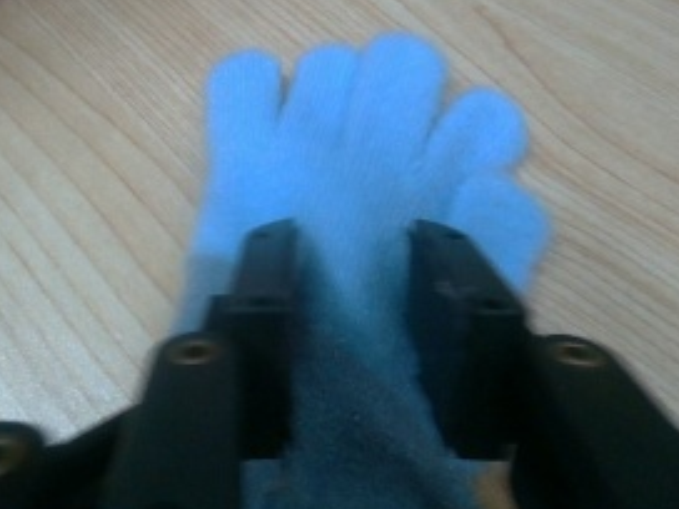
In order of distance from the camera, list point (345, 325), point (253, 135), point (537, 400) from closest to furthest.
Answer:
1. point (537, 400)
2. point (345, 325)
3. point (253, 135)

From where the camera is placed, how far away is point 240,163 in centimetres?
10.9

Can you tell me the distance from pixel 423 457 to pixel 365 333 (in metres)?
0.02

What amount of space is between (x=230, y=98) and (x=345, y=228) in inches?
1.79

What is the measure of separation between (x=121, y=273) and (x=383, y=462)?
0.07 metres

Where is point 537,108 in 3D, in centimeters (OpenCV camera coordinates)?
(5.0, -3.7, 14.0)

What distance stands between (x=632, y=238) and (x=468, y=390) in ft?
0.24

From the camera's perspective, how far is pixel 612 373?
2.64 inches

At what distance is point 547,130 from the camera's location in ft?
0.45

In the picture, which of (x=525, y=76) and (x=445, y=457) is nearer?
(x=445, y=457)

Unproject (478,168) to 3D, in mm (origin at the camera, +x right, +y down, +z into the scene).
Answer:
(27, -17, 108)

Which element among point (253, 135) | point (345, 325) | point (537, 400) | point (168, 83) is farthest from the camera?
point (168, 83)

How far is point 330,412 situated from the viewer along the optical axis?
3.33 inches

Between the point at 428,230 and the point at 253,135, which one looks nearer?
the point at 428,230

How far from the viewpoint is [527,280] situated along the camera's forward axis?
108mm

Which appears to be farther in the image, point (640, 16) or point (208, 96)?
point (640, 16)

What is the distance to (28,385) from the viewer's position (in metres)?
0.10

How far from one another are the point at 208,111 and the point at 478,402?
0.09 metres

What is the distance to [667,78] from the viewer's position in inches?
5.73

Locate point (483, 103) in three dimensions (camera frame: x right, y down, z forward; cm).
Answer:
(3.1, -3.3, 11.9)

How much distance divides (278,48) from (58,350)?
95 millimetres

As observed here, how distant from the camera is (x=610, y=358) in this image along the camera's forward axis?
2.75 inches

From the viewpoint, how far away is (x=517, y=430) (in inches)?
2.81
